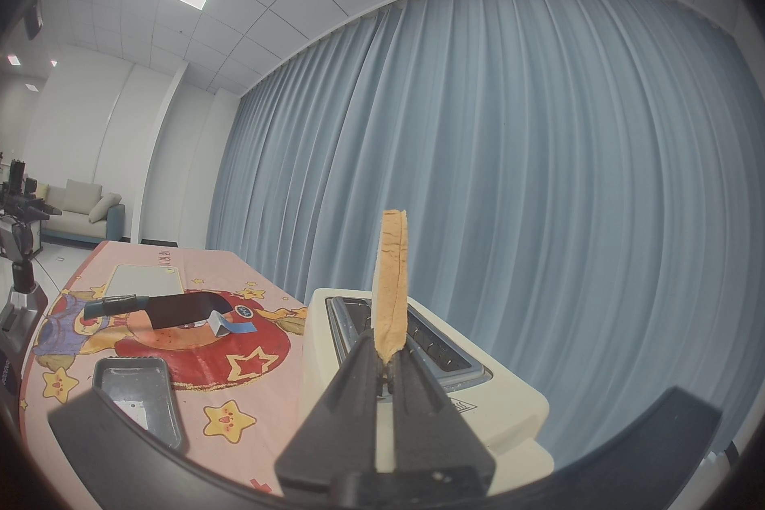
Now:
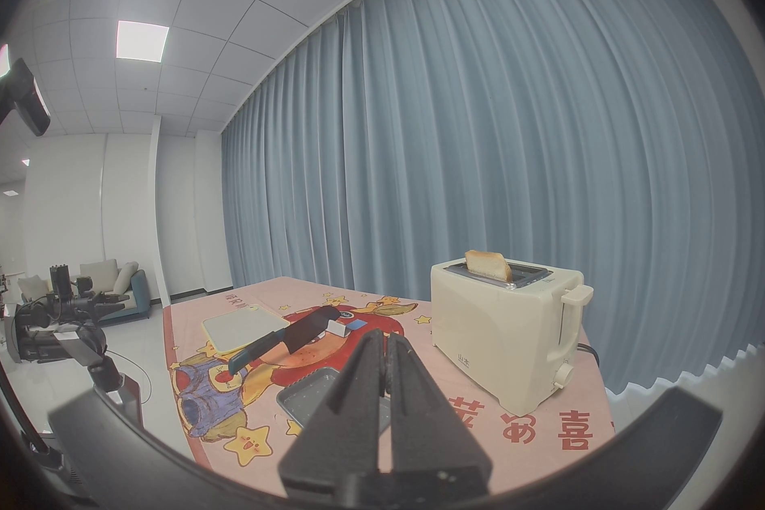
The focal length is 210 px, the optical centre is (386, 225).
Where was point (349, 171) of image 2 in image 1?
[336, 165]
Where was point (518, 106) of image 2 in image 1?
[531, 137]
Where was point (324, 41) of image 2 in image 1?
[358, 33]
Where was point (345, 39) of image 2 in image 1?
[377, 36]
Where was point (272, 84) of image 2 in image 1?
[298, 63]
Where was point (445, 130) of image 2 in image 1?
[444, 145]
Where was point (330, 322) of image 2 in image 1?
[213, 313]
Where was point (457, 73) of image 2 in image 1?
[475, 90]
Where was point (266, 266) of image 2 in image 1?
[236, 240]
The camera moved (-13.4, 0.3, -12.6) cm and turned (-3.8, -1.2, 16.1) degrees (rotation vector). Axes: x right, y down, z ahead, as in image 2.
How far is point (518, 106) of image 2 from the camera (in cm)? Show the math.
In image 1: (531, 137)
Lens distortion: too large to triangulate
Depth ≈ 77.7 cm
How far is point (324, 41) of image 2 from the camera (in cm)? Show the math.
In image 1: (358, 33)
Lens distortion: too large to triangulate
Depth ≈ 145.0 cm
